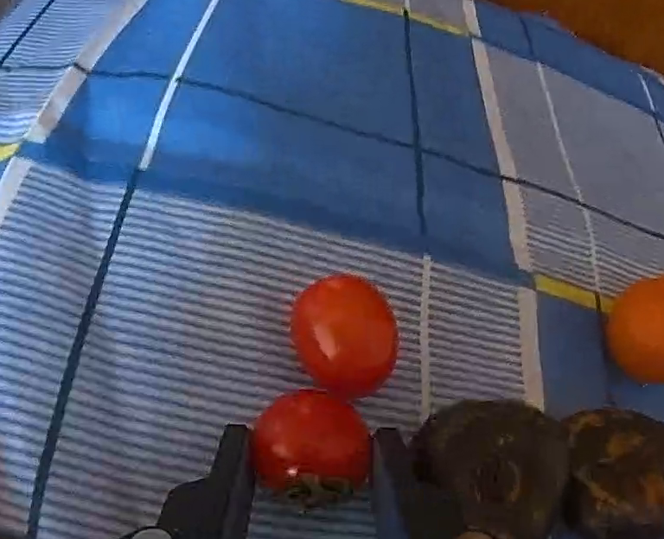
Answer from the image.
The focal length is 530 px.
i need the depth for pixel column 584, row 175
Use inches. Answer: It's about 8.9 inches away.
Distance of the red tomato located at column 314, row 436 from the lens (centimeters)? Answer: Somewhere near 11.0 centimeters.
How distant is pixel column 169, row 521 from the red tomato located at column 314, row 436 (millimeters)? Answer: Roughly 39 millimeters in a straight line.
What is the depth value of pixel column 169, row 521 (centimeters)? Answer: I'd say 8.0 centimeters.
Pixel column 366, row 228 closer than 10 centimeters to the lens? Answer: nope
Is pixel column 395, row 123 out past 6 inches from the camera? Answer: yep
